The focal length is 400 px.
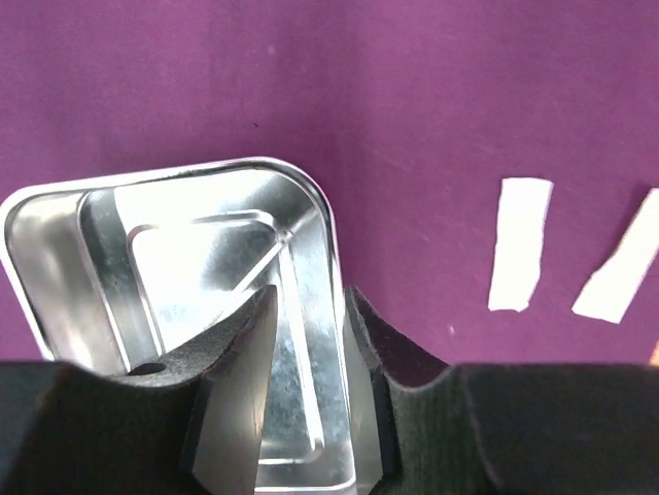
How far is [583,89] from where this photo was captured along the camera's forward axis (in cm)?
17.7

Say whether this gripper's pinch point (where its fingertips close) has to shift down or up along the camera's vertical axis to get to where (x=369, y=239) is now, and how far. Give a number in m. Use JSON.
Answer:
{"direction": "up", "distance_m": 0.022}

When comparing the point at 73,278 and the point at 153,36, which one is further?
the point at 73,278

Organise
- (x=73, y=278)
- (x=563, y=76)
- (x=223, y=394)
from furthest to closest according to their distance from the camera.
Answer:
(x=73, y=278), (x=563, y=76), (x=223, y=394)

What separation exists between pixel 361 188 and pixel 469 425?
175mm

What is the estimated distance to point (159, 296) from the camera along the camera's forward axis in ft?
0.78

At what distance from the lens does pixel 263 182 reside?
8.14 inches

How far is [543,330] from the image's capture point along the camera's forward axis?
0.22 metres

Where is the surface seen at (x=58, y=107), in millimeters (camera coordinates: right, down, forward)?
(-140, -71, 206)

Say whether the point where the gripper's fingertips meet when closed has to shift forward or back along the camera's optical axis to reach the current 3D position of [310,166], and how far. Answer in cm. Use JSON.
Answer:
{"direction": "forward", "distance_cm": 5.3}

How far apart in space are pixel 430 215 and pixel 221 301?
128mm

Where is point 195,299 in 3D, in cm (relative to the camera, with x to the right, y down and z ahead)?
(-7.7, 3.2, 23.5)

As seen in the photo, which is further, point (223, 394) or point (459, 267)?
point (459, 267)

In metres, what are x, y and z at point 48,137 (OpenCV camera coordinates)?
(-0.149, -0.057, 0.212)

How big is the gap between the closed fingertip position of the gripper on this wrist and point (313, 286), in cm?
7.5

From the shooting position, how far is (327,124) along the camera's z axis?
19.4 centimetres

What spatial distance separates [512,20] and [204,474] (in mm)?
199

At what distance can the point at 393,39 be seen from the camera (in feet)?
0.59

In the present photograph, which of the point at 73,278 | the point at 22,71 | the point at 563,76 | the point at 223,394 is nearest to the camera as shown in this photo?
the point at 223,394

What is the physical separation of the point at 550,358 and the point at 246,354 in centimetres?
19.6

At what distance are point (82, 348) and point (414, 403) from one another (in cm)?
24.7

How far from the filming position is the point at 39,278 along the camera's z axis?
211 mm

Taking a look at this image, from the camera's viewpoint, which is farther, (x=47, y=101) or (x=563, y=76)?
(x=47, y=101)

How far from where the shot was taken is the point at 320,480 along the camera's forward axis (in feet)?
0.88

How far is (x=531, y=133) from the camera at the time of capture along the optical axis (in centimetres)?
18.6

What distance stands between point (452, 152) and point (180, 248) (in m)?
0.15

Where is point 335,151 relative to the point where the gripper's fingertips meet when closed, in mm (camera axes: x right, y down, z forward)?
(11, -66, 49)
